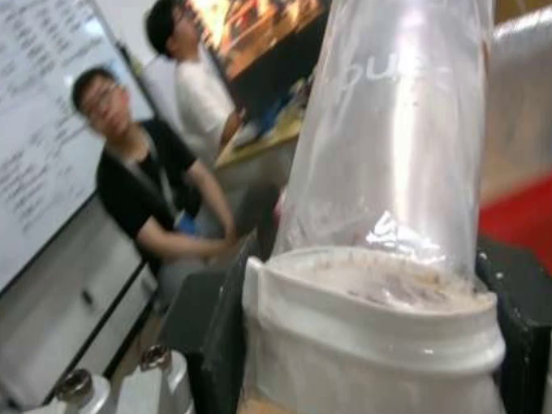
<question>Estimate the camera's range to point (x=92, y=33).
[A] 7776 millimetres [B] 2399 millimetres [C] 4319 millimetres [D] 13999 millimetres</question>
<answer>B</answer>
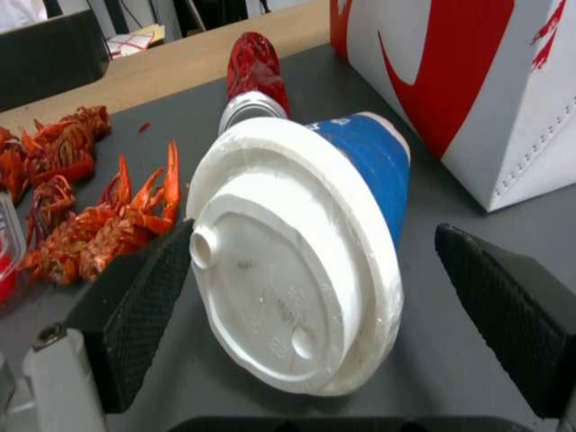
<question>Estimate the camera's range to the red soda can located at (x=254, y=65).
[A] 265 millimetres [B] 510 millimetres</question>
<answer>A</answer>
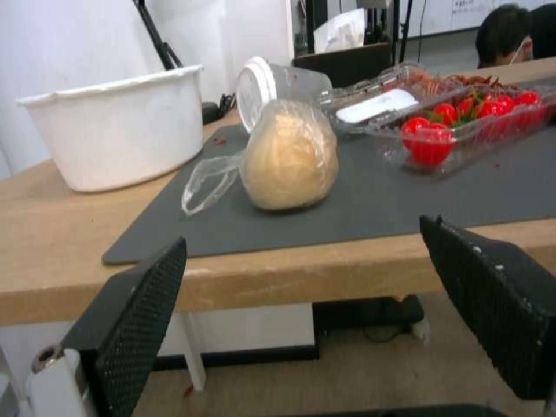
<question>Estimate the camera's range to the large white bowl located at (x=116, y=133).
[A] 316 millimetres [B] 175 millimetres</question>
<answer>A</answer>
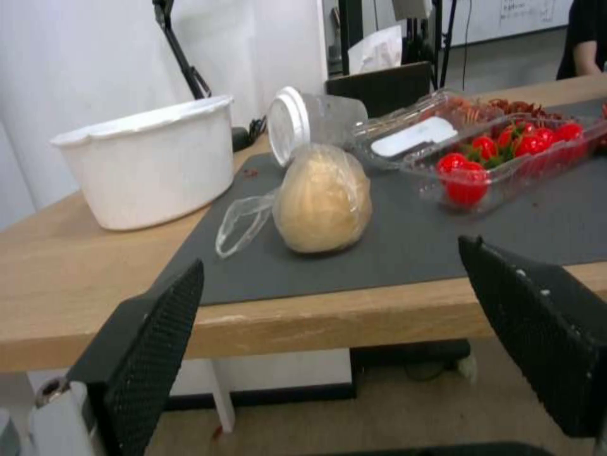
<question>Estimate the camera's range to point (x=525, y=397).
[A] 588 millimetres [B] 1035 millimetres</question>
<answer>B</answer>
